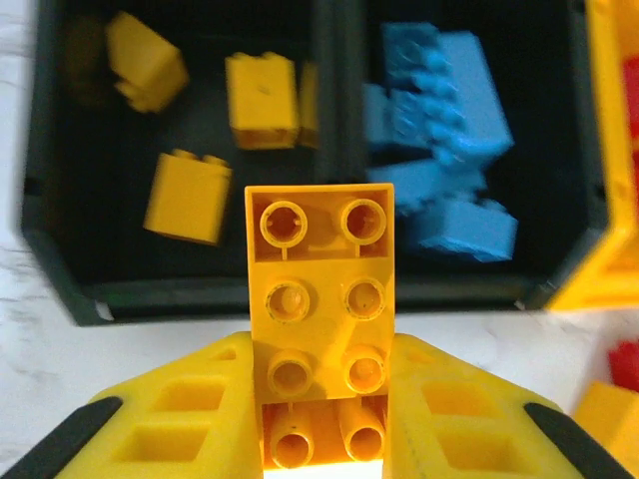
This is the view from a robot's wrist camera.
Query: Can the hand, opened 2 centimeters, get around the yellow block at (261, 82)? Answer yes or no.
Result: no
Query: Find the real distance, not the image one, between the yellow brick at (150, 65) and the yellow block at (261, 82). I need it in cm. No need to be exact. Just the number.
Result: 6
